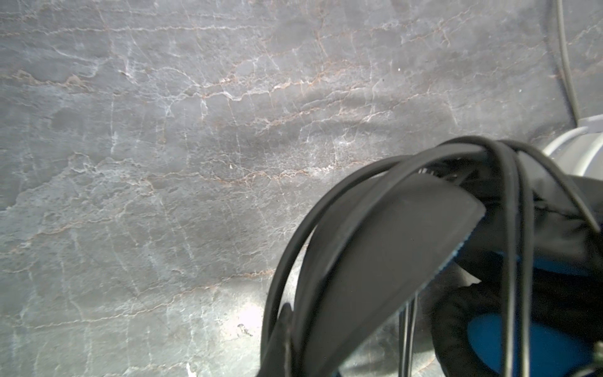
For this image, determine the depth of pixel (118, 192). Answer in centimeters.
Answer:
12.6 cm
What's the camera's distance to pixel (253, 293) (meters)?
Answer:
0.144 m
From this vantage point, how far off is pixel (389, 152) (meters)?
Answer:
0.170 m
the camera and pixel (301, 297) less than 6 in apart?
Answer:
yes
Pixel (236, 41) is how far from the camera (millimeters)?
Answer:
144 mm
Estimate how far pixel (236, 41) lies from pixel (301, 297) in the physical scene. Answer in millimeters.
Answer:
155 mm
